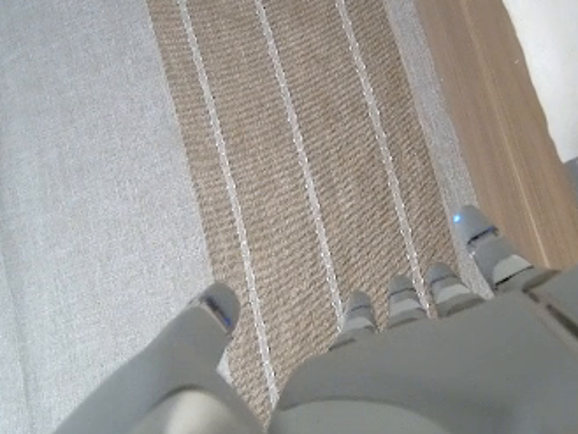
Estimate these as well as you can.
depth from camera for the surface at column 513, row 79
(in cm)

27.1 centimetres

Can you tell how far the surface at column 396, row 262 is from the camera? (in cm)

49.1 centimetres

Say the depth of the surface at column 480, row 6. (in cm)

29.2 centimetres

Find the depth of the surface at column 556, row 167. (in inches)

9.5 inches

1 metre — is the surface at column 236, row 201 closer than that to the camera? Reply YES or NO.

YES

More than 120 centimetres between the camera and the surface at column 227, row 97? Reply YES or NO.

NO

